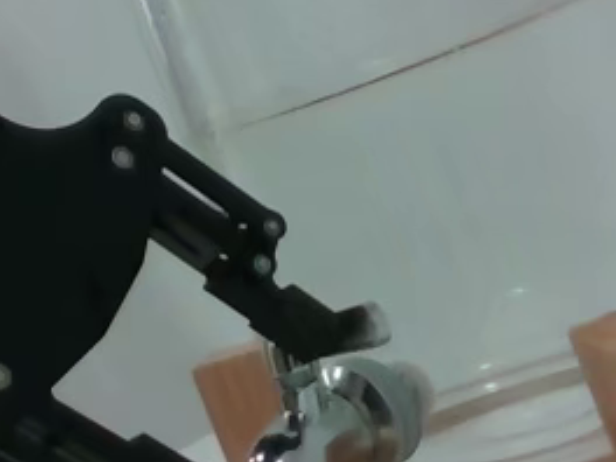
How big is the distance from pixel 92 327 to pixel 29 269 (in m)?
0.019

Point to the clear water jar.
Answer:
(439,36)

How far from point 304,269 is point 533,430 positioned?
0.079 meters

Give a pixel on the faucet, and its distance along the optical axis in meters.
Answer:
(327, 425), 0.396 meters

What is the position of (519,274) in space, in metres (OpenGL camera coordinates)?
(0.058, -0.012, -0.393)

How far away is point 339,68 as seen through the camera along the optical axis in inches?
15.26

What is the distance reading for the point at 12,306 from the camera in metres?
0.298

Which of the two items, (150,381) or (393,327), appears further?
(150,381)

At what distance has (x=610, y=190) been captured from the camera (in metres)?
0.390

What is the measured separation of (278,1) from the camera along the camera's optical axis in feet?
1.271

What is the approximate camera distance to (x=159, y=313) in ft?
3.188

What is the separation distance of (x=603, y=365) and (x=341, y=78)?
10.3 cm

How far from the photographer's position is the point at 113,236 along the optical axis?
31.1 cm

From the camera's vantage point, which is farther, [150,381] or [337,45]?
[150,381]

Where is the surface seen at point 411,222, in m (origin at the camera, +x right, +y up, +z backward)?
(0.029, 0.002, -0.395)

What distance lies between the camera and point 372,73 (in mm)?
386

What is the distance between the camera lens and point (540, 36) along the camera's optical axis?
38.2 centimetres

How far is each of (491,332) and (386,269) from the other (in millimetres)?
34
